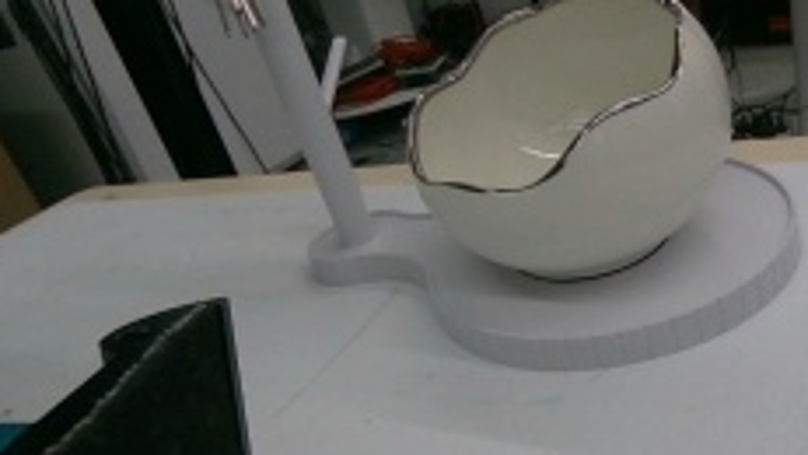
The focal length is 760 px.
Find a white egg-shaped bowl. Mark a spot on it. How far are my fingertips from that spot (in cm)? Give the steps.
Where the fingertips would meet: at (579, 355), depth: about 11.2 cm
White egg-shaped bowl: at (606, 47), depth: about 32.6 cm
Forward = object depth - fingertip depth = 32.6 - 11.2 = 21.4 cm
Right of the fingertips: about 2.9 cm
Down from the fingertips: about -11.7 cm
Total distance = sqrt(forward^2 + right^2 + down^2) = sqrt(21.4^2 + 2.9^2 + (-11.7)^2) = 24.6 cm
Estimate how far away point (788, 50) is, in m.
2.37
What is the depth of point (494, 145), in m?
0.35
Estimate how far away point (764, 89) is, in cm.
210.6
